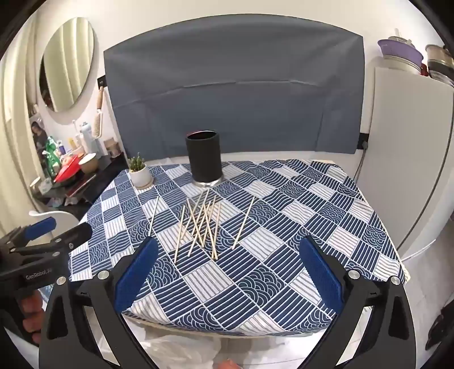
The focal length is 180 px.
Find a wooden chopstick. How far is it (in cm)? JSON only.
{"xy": [243, 223], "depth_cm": 43.0}
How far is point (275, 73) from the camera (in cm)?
54.4
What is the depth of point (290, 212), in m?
0.45
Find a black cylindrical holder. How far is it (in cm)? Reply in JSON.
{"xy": [202, 144], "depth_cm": 50.0}
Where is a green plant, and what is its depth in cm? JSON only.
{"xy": [136, 163], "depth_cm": 56.7}
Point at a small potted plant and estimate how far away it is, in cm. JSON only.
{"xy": [141, 177], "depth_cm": 57.5}
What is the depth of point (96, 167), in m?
0.64
